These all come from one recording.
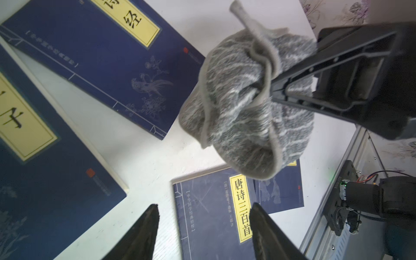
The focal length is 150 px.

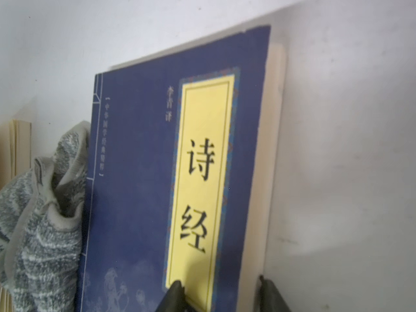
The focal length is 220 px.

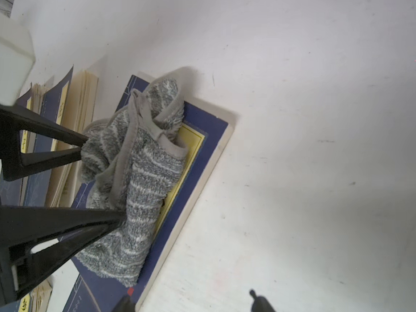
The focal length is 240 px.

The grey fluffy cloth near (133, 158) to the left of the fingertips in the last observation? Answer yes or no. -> Yes.
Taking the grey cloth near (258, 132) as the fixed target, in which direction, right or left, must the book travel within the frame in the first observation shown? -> Right.
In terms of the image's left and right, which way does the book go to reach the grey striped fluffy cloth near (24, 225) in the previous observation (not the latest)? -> Left.
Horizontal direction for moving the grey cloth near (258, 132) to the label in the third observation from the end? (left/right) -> Left.
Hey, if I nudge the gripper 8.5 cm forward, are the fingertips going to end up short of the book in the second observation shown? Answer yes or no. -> No.
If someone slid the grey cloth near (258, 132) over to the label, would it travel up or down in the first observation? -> Up.
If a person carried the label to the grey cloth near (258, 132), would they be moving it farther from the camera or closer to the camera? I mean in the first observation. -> Closer.
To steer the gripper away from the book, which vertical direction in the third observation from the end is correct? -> Down.
